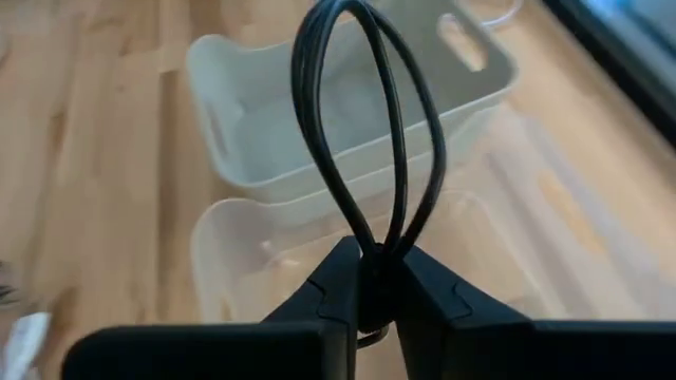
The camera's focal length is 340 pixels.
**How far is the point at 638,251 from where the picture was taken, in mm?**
Roughly 235 mm.

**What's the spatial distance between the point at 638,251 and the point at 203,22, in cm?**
Roughly 45.7 cm.

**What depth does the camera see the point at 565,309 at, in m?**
Roughly 0.220 m.

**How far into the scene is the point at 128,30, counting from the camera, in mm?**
Roughly 386 mm.

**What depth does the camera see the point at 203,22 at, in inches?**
Roughly 15.1 in.

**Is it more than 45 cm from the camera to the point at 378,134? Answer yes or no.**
No.

